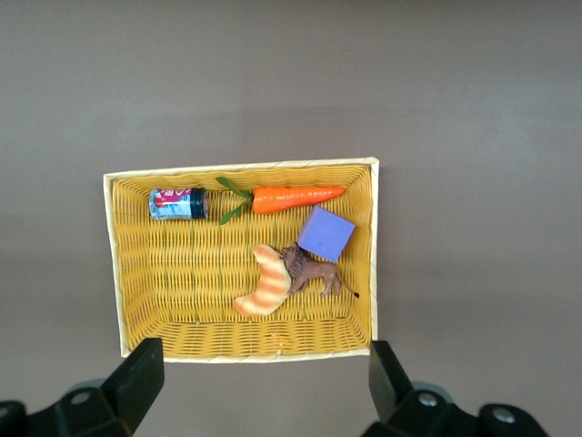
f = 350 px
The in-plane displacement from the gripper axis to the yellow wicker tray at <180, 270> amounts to 16.9 cm left and 7.0 cm down.
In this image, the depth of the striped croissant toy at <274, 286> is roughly 54.1 cm.
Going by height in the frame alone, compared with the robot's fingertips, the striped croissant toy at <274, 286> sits higher.
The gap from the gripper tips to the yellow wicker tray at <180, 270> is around 44.3 cm.
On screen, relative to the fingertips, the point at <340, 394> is lower.
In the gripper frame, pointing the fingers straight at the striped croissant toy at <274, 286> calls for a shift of 1.5 cm left and 8.5 cm down.
